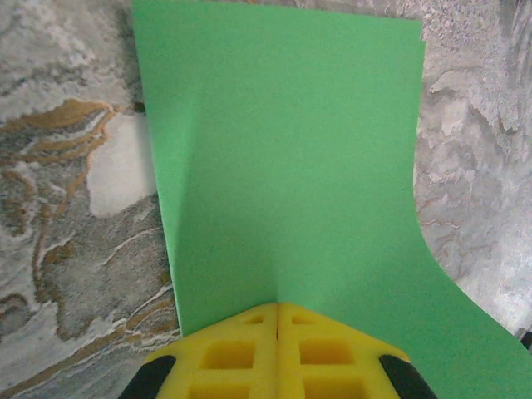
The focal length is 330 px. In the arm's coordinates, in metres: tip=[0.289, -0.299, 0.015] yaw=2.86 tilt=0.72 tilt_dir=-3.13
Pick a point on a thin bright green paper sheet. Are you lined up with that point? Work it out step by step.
Thin bright green paper sheet: pixel (281, 108)
Where the gripper would land, going straight down: (272, 320)
Error right in the image ≈ 0.000 m
Error up in the image ≈ 0.058 m
Image right, in the arm's axes = (cos(yaw), sin(yaw)) = (cos(2.86), sin(2.86)) = (-0.961, 0.278)
Image up, in the arm's axes = (-sin(yaw), cos(yaw)) = (-0.278, -0.961)
Move = error right × image right + error up × image up = 0.000 × (-0.961, 0.278) + 0.058 × (-0.278, -0.961) = (-0.016, -0.056) m
Goal = tip + move = (0.289, -0.299) + (-0.016, -0.056) = (0.273, -0.355) m
Distance to move = √((-0.016)² + (-0.056)²) = 0.058 m
Lined up (within 0.02 m)? 0.058 ≥ 0.02, so no
